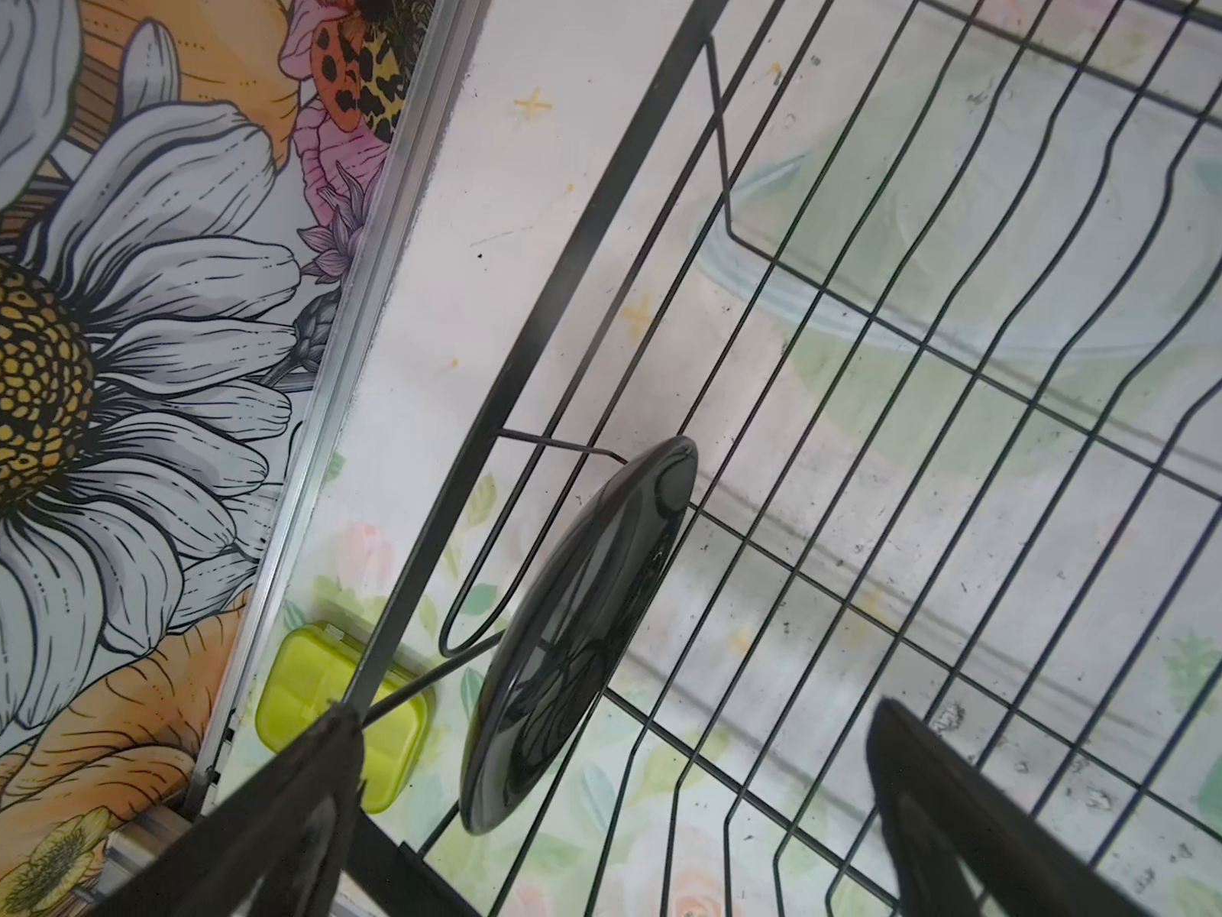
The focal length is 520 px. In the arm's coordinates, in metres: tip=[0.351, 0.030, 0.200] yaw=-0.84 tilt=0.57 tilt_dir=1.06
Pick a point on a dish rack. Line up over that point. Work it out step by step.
Dish rack: at (1000, 338)
Spot straight below the gripper: (680, 569)
Gap right in the image ≈ 0.156 m
Gap up in the image ≈ 0.108 m
Image right, in the arm's axes = (cos(yaw), sin(yaw)) = (cos(-0.84), sin(-0.84)) = (0.667, -0.745)
Image up, in the arm's axes = (-sin(yaw), cos(yaw)) = (0.745, 0.667)
Move = gap right × image right + gap up × image up = 0.156 × (0.667, -0.745) + 0.108 × (0.745, 0.667) = (0.185, -0.044) m
Target = tip + move = (0.351, 0.030) + (0.185, -0.044) = (0.536, -0.014) m
Length of the move = √(0.185² + (-0.044)²) = 0.190 m
Lined up already (within 0.02 m)? 0.190 ≥ 0.02, so no
